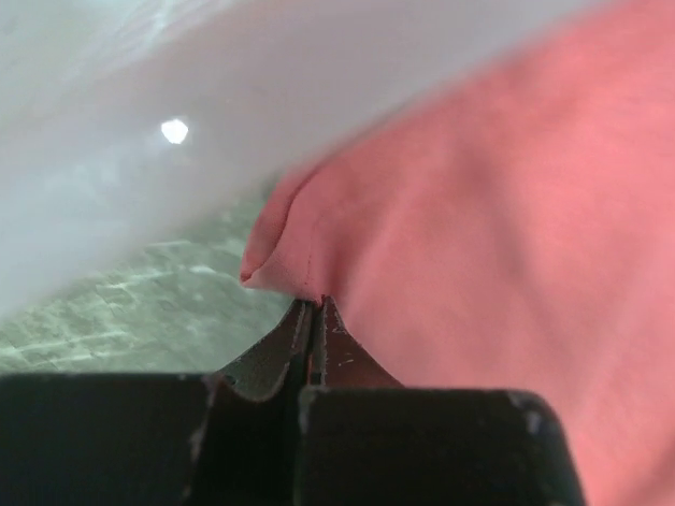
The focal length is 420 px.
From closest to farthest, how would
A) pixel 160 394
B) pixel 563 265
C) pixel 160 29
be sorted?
pixel 160 394 → pixel 160 29 → pixel 563 265

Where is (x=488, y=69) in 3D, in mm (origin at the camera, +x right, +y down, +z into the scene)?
(50, -61, 139)

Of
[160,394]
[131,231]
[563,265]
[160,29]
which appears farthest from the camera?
[563,265]

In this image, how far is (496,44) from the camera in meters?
0.14

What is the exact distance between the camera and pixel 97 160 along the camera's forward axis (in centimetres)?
13.5

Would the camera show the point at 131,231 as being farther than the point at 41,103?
Yes

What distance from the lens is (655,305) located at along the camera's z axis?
0.19 m

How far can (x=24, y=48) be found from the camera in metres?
0.12

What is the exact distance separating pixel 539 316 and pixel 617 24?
0.373ft

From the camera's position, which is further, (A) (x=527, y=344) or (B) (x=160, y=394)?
(A) (x=527, y=344)

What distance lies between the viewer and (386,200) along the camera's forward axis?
0.15m

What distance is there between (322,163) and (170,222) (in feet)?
0.19

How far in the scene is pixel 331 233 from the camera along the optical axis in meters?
0.16

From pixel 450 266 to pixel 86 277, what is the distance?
0.14 meters

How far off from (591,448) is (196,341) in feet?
0.71

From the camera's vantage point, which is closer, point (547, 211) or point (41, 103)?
point (41, 103)

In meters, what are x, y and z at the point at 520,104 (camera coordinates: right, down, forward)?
(0.063, -0.051, 0.145)

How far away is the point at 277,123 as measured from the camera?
137 millimetres

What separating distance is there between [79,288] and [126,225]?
0.03m

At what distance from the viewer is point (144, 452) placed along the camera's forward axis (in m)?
0.03

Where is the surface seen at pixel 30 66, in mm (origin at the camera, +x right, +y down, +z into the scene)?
(-90, -55, 122)

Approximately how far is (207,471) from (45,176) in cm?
13.7

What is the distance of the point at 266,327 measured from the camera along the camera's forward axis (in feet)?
0.56
